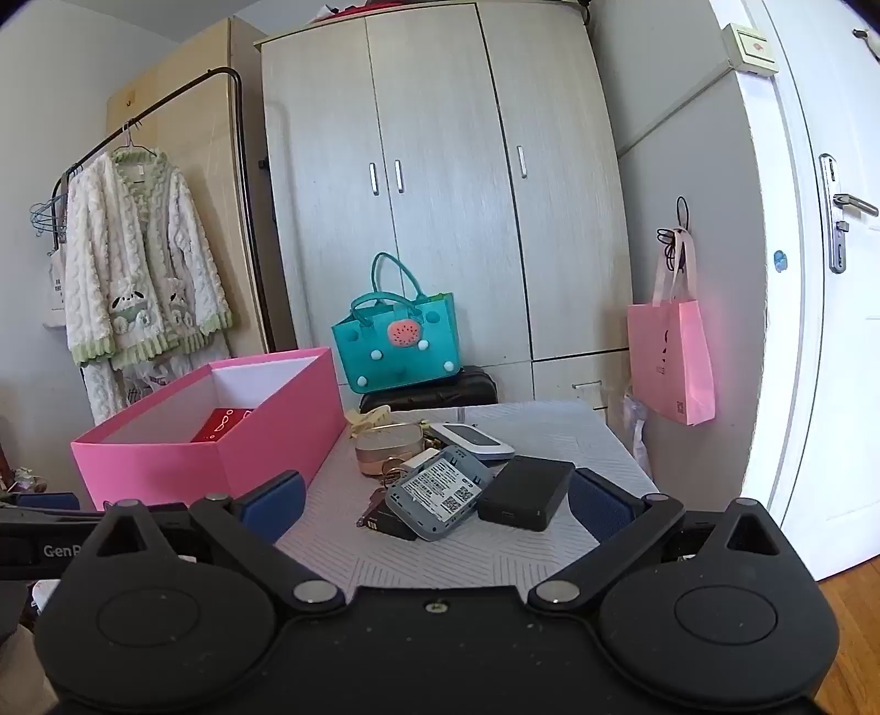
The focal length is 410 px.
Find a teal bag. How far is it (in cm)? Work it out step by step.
Location: (399, 341)
Edge pixels: (333, 330), (453, 308)
Size in the image = sqrt((453 - 333)^2 + (330 - 308)^2) = 122 px
Actual size: about 31.4 cm
Depth = focal length * actual size / size in the image = 410 * 31.4 / 122 = 105.5 cm
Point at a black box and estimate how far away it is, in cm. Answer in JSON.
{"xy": [526, 493], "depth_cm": 31.8}
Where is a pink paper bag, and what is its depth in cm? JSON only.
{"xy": [671, 363], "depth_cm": 81.9}
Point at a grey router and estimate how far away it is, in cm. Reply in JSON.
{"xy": [438, 493], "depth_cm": 33.7}
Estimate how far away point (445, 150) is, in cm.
106.2
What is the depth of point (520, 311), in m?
1.21
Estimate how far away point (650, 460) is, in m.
1.16
